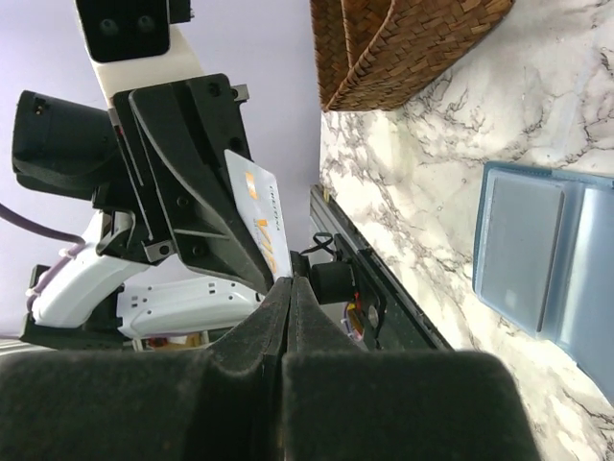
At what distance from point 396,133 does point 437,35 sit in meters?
0.157

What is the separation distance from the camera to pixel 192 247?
219mm

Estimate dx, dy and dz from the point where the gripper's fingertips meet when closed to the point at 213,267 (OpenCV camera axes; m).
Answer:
(-0.047, 0.000, 0.059)

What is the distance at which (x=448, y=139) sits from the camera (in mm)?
319

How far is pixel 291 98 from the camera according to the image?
2.333ft

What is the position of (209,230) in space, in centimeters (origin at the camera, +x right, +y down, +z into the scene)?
(-5.3, -0.1, 19.8)

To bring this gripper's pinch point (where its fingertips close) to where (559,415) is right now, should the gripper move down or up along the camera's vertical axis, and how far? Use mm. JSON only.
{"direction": "down", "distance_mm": 95}

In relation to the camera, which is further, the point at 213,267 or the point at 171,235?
the point at 171,235

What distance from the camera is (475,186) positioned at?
292mm

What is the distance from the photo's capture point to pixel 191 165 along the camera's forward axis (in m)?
0.188

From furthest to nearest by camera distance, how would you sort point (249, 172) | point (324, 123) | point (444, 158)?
point (324, 123) → point (444, 158) → point (249, 172)

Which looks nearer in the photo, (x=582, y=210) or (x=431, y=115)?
(x=582, y=210)

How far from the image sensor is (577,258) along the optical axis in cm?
20.1

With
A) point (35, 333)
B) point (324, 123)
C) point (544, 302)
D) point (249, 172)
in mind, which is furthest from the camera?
point (324, 123)

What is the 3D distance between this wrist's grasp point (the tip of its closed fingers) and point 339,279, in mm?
412

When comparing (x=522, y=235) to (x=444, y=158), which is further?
(x=444, y=158)

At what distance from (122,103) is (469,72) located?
0.243m

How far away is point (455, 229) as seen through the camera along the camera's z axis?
1.058 ft

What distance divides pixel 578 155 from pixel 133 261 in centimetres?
35.9

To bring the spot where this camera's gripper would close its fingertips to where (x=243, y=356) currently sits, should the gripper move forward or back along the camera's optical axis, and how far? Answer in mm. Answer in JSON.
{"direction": "back", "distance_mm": 78}

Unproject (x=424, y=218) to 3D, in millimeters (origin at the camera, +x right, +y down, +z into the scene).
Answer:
(113, -14, 372)

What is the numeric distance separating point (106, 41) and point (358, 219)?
16.29 inches

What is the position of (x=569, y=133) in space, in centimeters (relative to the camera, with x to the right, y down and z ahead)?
(14.5, -5.6, 20.8)

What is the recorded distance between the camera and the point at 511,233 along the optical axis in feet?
0.772

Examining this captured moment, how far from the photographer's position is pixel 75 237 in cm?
38.1

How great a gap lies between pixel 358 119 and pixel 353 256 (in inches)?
7.83

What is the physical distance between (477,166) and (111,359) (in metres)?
0.299
